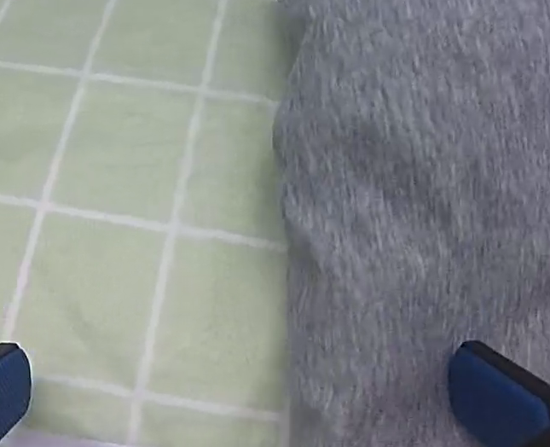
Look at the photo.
[request] Where in the image can you see the green white-gridded bed sheet?
[reply] [37, 56]
[request] How far off is the soft grey knit garment at pixel [540, 159] from whoever took this picture in millimeters? Tell me briefly.
[reply] 150 mm or so.
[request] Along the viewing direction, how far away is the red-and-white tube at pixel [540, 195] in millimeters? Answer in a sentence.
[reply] I'd need a view that shows the red-and-white tube, and this one doesn't.
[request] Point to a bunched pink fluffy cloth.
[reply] I can't answer that: there isn't a bunched pink fluffy cloth in the photo.
